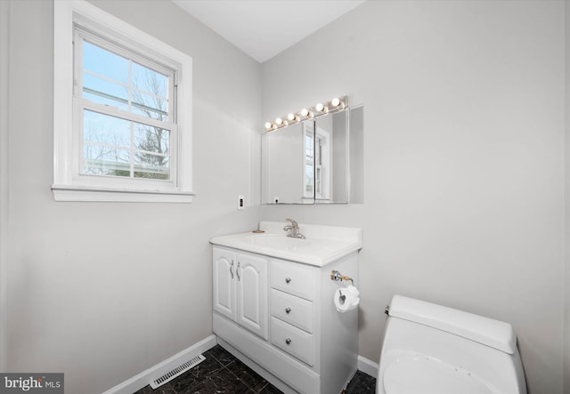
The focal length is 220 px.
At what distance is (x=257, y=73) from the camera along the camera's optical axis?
2250 millimetres

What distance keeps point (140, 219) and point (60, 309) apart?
572 mm

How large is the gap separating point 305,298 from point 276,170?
1203 mm

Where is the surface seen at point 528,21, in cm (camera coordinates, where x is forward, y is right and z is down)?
(105, 115, -83)

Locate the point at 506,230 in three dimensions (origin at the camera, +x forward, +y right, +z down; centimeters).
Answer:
(110, 109, 17)

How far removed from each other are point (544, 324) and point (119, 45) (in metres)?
2.75

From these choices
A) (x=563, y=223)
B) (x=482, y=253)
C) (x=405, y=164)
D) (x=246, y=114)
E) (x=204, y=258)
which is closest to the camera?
(x=563, y=223)

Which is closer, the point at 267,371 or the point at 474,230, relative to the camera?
the point at 474,230

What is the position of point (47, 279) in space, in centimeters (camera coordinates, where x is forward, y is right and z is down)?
(112, -119, 41)

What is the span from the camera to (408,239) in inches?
54.4

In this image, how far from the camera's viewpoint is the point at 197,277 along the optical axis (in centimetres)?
173

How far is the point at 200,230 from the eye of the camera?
68.7 inches

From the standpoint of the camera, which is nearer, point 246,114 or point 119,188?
point 119,188

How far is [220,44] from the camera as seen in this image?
1903 mm

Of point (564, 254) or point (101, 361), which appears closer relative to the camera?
point (564, 254)

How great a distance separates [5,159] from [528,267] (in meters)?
2.45

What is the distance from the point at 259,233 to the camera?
2047 millimetres

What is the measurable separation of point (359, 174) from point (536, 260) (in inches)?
37.5

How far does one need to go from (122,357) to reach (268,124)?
2.01 m

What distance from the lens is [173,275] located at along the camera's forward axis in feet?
5.21

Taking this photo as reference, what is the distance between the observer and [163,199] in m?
1.51

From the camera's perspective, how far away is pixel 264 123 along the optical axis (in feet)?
7.45

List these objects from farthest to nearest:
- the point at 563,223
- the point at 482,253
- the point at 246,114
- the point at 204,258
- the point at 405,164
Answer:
the point at 246,114
the point at 204,258
the point at 405,164
the point at 482,253
the point at 563,223
